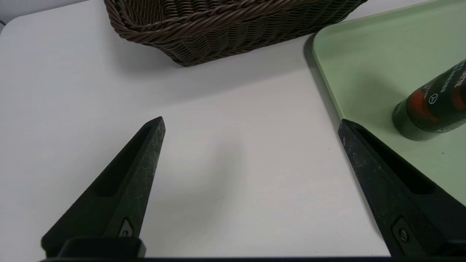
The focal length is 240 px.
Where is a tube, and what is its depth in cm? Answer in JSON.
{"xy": [433, 105], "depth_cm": 19.7}
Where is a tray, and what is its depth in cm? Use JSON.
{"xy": [363, 55], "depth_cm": 28.7}
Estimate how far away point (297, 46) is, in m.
0.302
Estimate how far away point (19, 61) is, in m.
0.336
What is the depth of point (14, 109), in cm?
30.7
